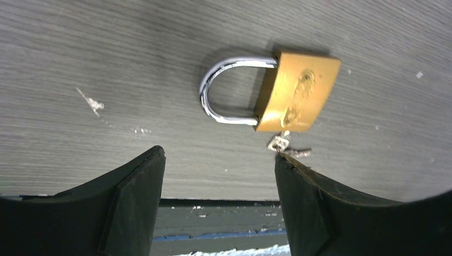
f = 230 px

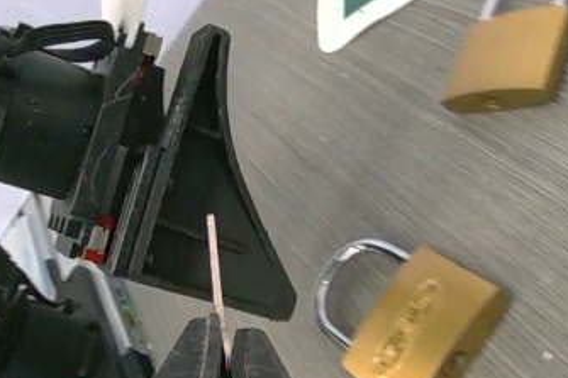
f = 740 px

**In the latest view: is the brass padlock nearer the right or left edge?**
Right.

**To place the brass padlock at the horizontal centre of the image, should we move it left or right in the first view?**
Left.

